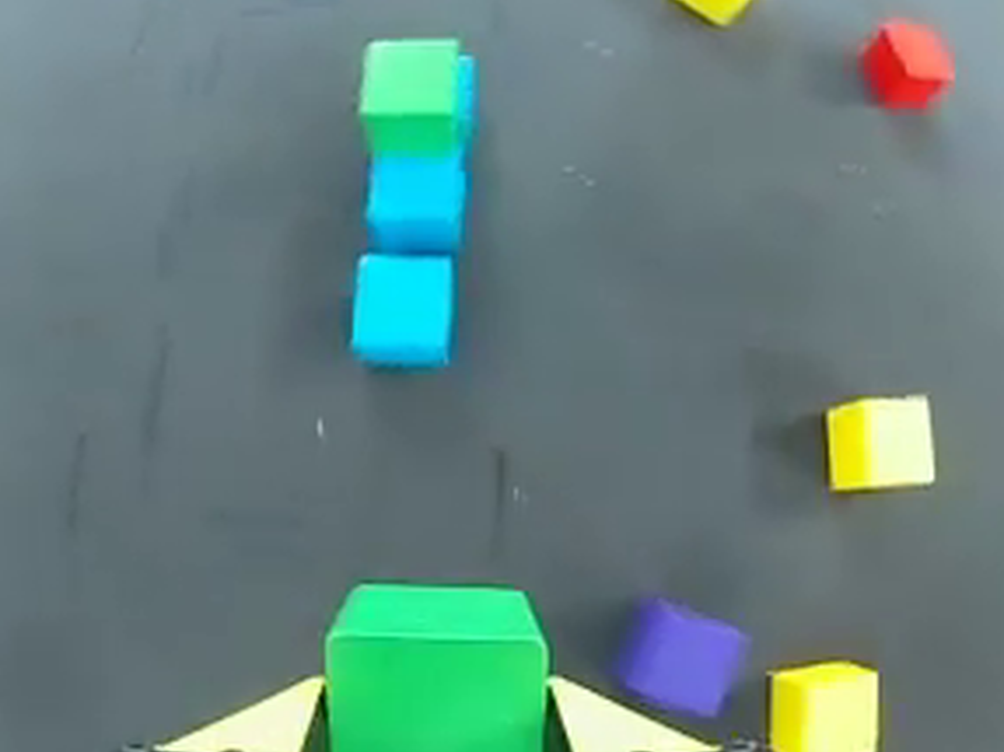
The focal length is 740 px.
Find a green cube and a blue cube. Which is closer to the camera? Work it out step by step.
Green cube: at (439, 673), depth ≈ 9.8 cm
Blue cube: at (407, 292), depth ≈ 24.0 cm
Comparison: 9.8 < 24.0
Closer: green cube
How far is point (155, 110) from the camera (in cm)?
29.4
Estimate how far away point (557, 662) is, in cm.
24.4
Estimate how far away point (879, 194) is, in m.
0.266
